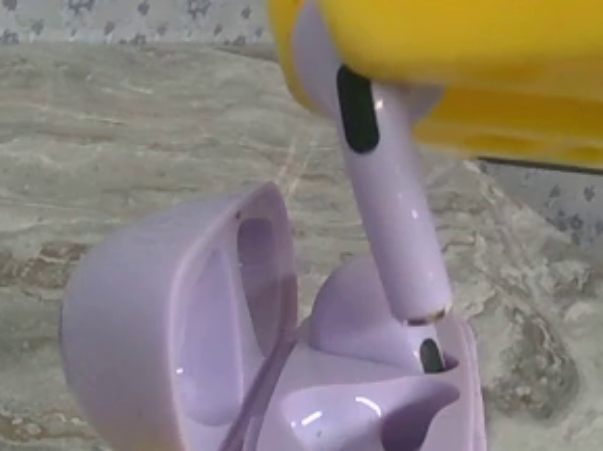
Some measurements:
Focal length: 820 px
Input: From the viewpoint of this shot, is the pale purple earbud located at (381, 194) under 40 millimetres away? Answer in JSON.
Output: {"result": false}
Input: Can you tell how far the surface at (560, 412) is from the camera in millimeters? Answer in JSON.
Output: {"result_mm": 464}
Input: What's the range from the camera to the surface at (431, 177) in millimeters? Answer in JSON.
Output: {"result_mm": 657}
Input: Need depth of the surface at (312, 202) from the camera. Use millimeters. Answer in JSON.
Output: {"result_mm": 555}
Input: Camera distance of the surface at (9, 61) in millimeters? Answer in JSON.
Output: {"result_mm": 561}
Input: what is distance of the surface at (5, 50) to the camera
Use millimeters. Answer in JSON.
Output: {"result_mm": 572}
Input: I want to know how far the surface at (92, 119) is from the camera. Use millimeters. Answer in JSON.
Output: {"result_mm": 539}
Input: How far away does the surface at (44, 5) sit from the point where this was shot in millimeters? Answer in JSON.
Output: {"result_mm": 621}
